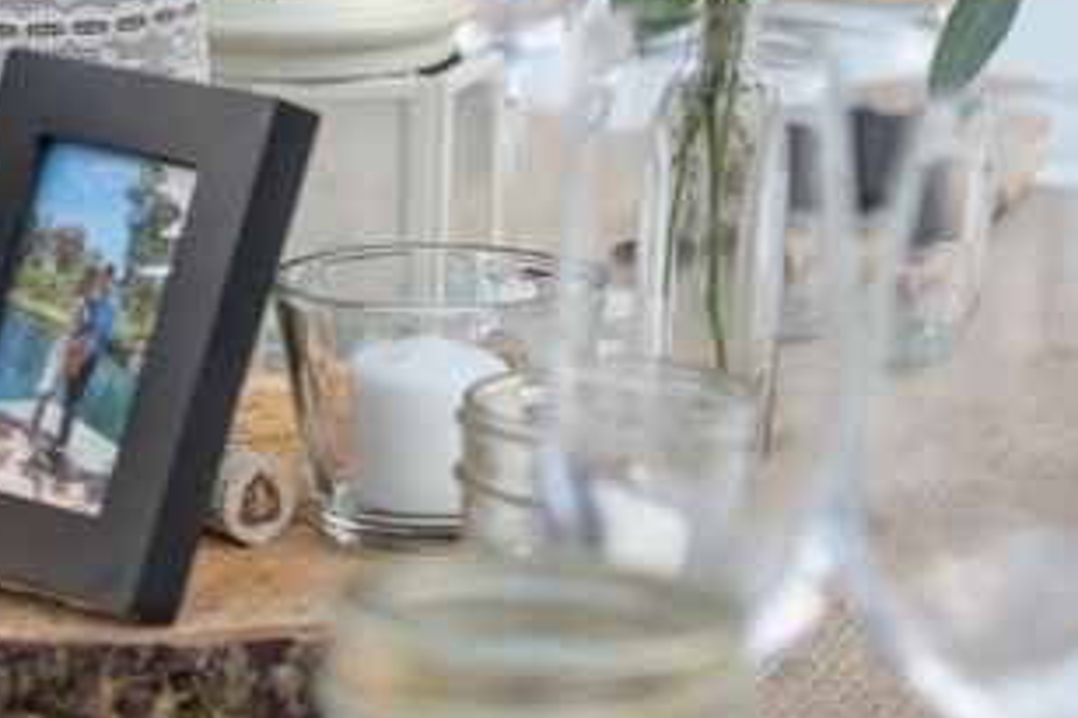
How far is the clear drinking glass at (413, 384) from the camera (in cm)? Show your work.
Opposite edges: (415, 243), (415, 540)
True span ≈ 6.1 cm
Span in pixels = 540 - 243 = 297 px
Focal length ≈ 6250 px
Depth = focal length × true span / span in pixels = 6250 × 6.1 / 297 = 128.4 cm
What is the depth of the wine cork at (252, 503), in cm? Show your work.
Opposite edges: (248, 446), (248, 549)
True span ≈ 2.1 cm
Span in pixels = 549 - 446 = 103 px
Depth = focal length × true span / span in pixels = 6250 × 2.1 / 103 = 127.4 cm
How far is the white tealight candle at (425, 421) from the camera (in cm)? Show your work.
Opposite edges: (426, 334), (426, 529)
True span ≈ 4.0 cm
Span in pixels = 529 - 334 = 195 px
Depth = focal length × true span / span in pixels = 6250 × 4.0 / 195 = 128.2 cm
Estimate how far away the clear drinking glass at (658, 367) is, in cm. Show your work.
Opposite edges: (812, 37), (759, 653)
True span ≈ 11.0 cm
Span in pixels = √((812 - 759)² + (653 - 37)²) = 618 px
Depth = focal length × true span / span in pixels = 6250 × 11.0 / 618 = 111.2 cm
